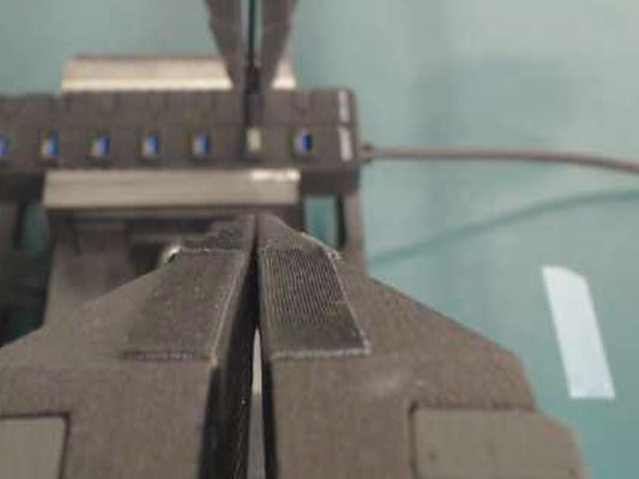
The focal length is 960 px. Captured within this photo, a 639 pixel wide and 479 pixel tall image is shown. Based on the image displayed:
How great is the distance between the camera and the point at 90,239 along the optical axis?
0.38 meters

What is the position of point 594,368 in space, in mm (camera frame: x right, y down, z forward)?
(112, 52, 396)

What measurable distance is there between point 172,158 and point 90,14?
0.17 metres

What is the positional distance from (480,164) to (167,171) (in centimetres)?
15.8

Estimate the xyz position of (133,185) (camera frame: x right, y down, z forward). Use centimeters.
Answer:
(-7.3, -2.1, 37.3)

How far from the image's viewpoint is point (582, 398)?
38.7 centimetres

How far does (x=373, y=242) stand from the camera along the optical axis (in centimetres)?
42.7

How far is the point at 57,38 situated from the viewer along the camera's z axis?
49.4 centimetres

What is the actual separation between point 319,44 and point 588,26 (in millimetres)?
147

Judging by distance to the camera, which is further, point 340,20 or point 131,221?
point 340,20

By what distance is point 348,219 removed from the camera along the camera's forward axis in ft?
1.38

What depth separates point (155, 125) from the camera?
0.39 metres

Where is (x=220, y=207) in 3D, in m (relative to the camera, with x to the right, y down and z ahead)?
(-0.038, -0.012, 0.370)

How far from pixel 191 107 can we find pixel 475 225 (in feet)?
0.45

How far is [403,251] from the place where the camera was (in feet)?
1.39

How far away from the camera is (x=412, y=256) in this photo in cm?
42.3

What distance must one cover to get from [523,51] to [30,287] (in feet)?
0.92

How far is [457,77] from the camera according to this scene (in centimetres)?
48.9

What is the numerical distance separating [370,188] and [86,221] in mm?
137
